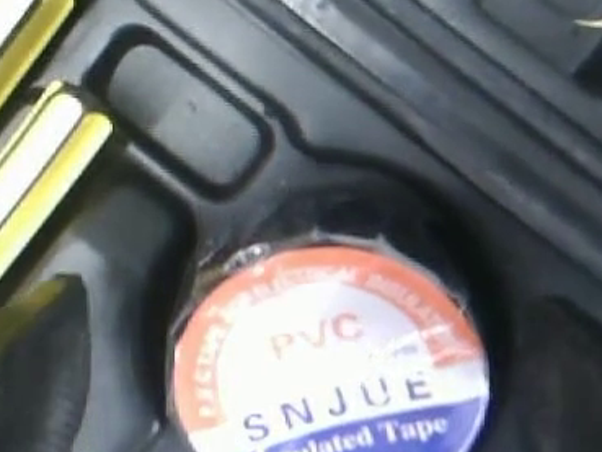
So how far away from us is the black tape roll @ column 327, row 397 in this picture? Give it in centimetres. It's roughly 13.1 centimetres from the lens.
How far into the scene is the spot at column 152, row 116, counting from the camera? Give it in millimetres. 151 millimetres from the camera.
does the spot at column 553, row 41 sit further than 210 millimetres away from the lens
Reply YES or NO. NO.
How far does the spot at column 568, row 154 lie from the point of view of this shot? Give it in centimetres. 12.6 centimetres, roughly.
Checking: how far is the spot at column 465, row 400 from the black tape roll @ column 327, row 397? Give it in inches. roughly 0.9 inches
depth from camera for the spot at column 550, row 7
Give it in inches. Roughly 5.6 inches from the viewpoint.
